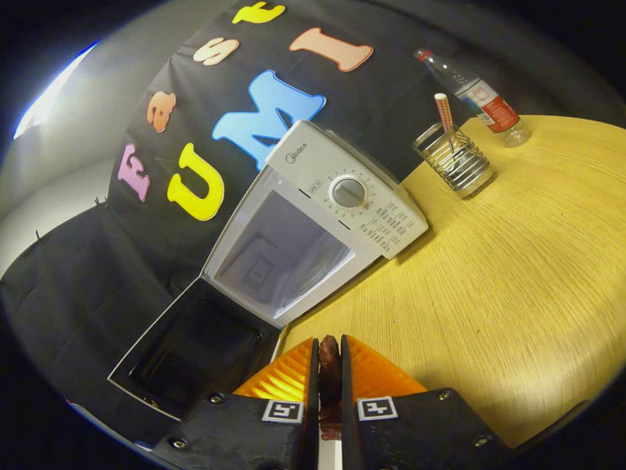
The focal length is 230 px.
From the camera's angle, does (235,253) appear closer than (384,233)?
No

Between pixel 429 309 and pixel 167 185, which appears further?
pixel 167 185

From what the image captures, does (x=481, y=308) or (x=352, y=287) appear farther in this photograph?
(x=352, y=287)

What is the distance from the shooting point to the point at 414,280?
26.4 cm

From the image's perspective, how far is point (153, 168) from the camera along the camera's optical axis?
86.6cm

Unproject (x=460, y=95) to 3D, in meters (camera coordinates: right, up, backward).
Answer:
(0.196, 0.228, -0.215)

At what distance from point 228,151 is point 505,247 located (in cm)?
84.7

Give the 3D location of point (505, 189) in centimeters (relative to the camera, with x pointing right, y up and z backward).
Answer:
(24.2, 7.2, -21.5)

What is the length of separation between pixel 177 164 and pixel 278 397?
3.397 ft

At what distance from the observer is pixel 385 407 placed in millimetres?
56

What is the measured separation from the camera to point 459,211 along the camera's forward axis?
279mm

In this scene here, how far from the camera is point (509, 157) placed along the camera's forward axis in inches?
9.29

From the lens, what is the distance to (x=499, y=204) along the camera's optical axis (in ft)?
0.69

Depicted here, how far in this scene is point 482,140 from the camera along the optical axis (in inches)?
13.47

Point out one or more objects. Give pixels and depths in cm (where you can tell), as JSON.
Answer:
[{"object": "plastic bottle", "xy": [477, 98], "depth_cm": 19.5}, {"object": "round dial", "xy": [348, 192], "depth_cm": 27.4}, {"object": "food", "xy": [329, 369]}, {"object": "microwave", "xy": [313, 219]}, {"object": "wire-mesh holder", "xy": [456, 160]}, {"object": "wooden table", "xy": [507, 280], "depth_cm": 14.3}]

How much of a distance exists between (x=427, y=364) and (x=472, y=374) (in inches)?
1.92

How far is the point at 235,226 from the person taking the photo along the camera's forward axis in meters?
0.37

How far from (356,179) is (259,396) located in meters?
0.26
